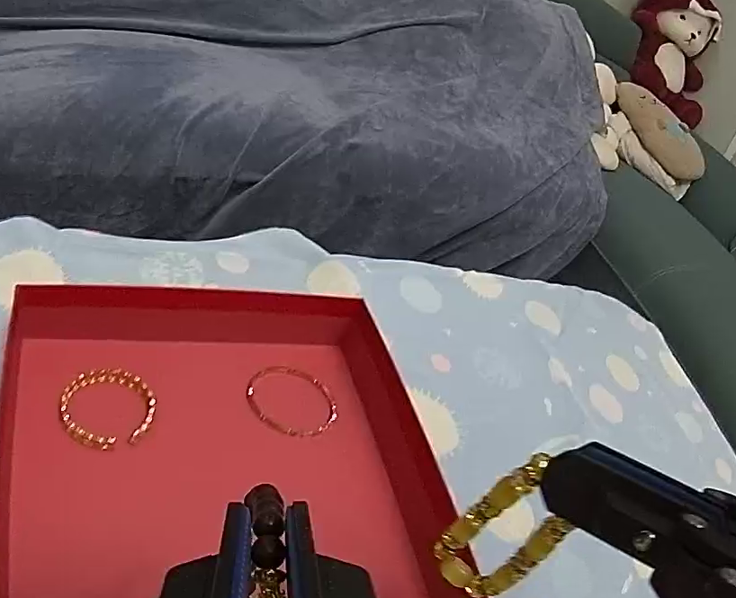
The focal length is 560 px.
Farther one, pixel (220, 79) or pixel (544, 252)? Pixel (544, 252)
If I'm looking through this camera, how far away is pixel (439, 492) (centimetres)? Approximately 30.0 cm
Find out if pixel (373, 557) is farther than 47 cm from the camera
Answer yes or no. No
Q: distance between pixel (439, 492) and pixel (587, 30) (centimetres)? Approximately 195.3 cm
